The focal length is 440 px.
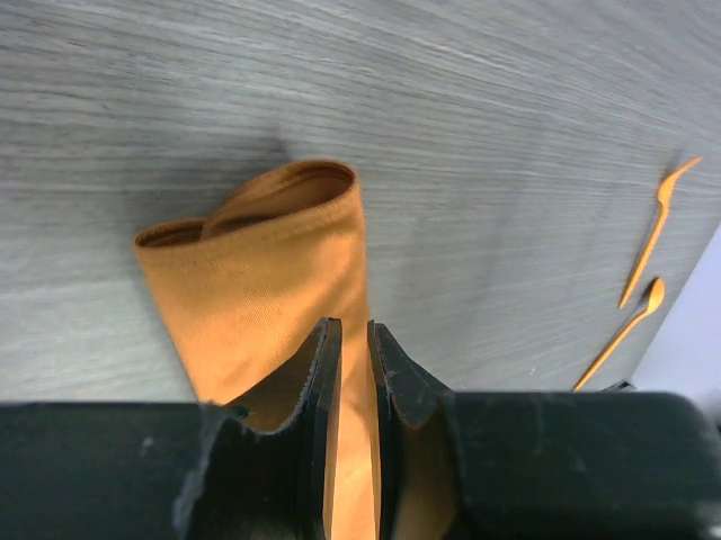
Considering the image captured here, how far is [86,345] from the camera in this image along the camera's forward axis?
0.16 metres

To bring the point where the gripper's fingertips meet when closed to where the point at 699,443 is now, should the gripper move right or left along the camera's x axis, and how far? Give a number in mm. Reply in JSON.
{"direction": "right", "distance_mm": 28}

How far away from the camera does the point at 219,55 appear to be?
0.471 feet

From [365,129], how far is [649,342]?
0.65 meters

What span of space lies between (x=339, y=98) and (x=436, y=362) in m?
0.20

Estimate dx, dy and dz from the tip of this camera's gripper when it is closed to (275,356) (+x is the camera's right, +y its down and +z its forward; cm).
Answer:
(-3.1, 1.5, 2.9)

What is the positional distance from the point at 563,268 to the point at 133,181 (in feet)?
1.07

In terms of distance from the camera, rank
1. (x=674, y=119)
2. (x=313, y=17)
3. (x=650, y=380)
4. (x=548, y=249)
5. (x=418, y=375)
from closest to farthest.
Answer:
(x=418, y=375) < (x=313, y=17) < (x=548, y=249) < (x=674, y=119) < (x=650, y=380)

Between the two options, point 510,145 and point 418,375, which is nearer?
point 418,375

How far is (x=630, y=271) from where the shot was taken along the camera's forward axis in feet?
1.51

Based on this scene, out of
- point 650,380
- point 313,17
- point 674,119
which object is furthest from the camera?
point 650,380

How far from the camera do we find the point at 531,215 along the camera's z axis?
0.978 ft

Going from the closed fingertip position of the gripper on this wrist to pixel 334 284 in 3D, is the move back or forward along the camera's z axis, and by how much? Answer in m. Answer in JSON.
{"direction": "forward", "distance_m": 0.026}

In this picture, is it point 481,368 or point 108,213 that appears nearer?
point 108,213

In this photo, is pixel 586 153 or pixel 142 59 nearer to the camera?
pixel 142 59

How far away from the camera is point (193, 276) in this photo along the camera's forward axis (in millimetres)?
149

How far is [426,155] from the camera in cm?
21.7

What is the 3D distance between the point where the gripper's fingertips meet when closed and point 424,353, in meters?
0.16

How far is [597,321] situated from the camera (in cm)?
47.2

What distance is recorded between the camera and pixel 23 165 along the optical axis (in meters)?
0.13

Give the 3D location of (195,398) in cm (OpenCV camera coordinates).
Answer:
(-7.6, 5.8, 20.2)

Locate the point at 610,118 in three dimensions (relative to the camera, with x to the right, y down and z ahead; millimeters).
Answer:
(170, -106, 301)

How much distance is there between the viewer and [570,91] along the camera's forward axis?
10.27 inches

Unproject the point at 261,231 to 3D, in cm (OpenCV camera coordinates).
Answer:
(-3.4, -1.4, 15.3)

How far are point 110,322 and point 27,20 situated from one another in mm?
97

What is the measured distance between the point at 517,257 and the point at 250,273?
8.49 inches

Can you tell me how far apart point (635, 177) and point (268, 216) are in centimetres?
33.7
